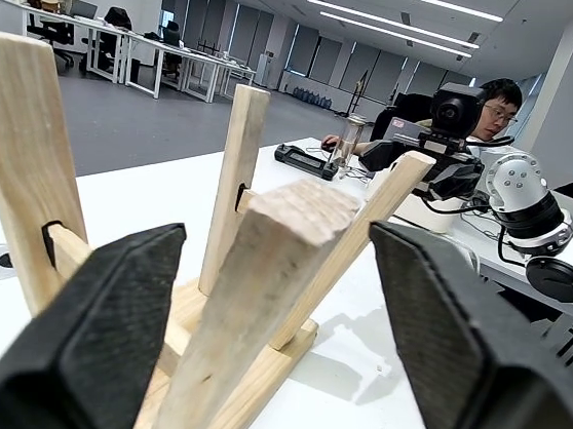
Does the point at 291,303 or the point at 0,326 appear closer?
the point at 291,303

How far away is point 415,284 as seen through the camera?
0.242 feet

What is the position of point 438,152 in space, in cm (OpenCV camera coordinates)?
(17.3, -7.0, 35.0)

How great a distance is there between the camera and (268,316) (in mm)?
104

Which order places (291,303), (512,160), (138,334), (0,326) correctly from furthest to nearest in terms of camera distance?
(512,160)
(0,326)
(291,303)
(138,334)

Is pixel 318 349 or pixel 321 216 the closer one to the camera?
pixel 321 216

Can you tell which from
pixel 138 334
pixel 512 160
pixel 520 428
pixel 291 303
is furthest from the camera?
pixel 512 160

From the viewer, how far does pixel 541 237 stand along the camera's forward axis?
0.397 metres

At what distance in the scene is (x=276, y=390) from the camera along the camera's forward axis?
0.278 m

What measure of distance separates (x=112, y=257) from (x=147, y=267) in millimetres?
11

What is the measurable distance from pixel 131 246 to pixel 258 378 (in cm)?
23.1

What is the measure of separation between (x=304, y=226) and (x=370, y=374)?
0.311 m

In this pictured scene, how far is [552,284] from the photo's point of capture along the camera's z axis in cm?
38.4

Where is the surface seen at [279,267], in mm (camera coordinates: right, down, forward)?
(-2, 15, 88)

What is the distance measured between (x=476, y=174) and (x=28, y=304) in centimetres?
40.6

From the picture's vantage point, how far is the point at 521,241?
411 mm

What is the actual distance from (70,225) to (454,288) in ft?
0.551

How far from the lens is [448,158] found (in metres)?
0.348

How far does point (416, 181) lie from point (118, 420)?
20.3 centimetres

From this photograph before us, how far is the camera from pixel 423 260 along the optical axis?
0.233 feet

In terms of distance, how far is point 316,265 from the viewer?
89mm

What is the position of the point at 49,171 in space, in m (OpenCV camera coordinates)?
(-0.102, -0.018, 0.137)

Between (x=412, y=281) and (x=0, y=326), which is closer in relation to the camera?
(x=412, y=281)
